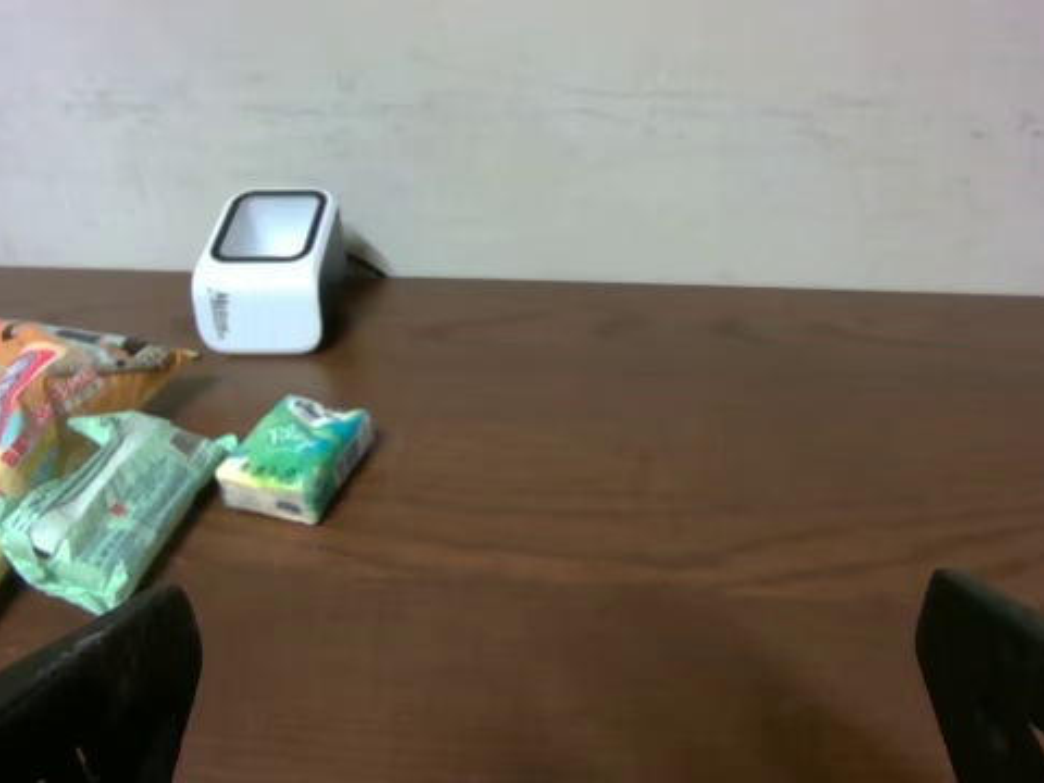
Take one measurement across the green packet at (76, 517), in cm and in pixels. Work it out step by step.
Actual span ≈ 9.4 cm
Endpoints: (31, 584), (147, 416)
Span in pixels = √((147 - 31)² + (584 - 416)²) = 204 px
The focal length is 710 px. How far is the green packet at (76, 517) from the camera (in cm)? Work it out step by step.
Distance = focal length · actual span / span in pixels = 710 · 9.4 / 204 = 32.7 cm
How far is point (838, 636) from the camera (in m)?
0.290
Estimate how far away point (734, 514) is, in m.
0.353
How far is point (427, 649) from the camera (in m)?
0.288
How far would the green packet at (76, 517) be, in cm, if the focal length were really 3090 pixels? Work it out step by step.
Distance = focal length · actual span / span in pixels = 3090 · 9.4 / 204 = 142.4 cm
